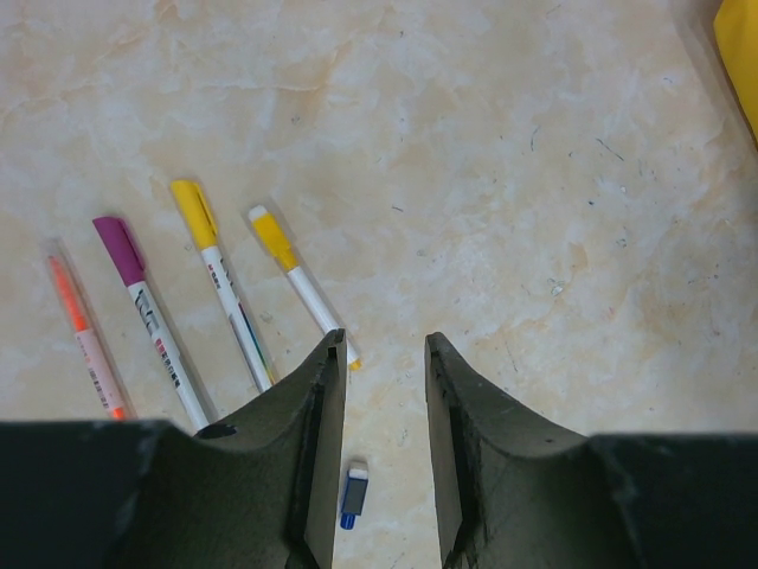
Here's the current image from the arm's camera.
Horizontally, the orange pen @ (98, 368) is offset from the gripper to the left.
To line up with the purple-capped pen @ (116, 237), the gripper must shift left.
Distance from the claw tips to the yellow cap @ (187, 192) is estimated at 0.178 m.
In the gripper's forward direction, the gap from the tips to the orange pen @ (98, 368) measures 0.050 m.
